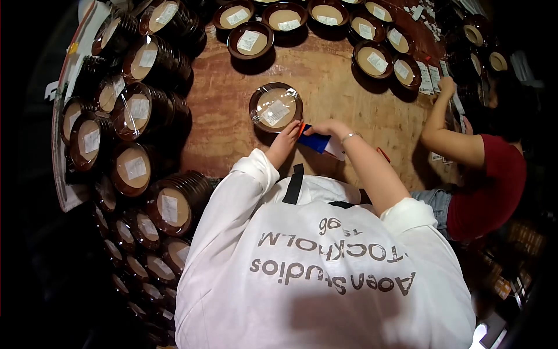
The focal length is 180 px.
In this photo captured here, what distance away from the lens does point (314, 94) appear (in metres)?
0.526

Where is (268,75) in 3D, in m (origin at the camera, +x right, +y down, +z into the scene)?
(-0.063, -0.324, 0.509)

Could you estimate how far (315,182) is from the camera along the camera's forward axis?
1.592ft

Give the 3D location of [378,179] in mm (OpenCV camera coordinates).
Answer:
(147, 6, 264)

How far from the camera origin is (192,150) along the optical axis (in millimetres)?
542

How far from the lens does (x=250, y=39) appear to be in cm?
43.5

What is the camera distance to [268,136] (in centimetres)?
54.4

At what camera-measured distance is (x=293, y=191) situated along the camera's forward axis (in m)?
0.429

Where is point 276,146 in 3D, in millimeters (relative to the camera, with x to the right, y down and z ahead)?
(-28, -72, 433)

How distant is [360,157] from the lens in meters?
0.299

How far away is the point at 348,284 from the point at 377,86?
60.8 cm

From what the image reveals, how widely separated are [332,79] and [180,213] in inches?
23.96

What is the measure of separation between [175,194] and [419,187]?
86.7 centimetres

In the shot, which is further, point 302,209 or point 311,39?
point 311,39

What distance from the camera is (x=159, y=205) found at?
379 millimetres

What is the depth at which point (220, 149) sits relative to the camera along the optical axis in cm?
54.8

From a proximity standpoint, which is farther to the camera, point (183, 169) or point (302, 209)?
point (183, 169)

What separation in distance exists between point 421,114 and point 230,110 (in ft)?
2.376

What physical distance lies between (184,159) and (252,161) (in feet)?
1.124

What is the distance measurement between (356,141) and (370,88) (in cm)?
35.1
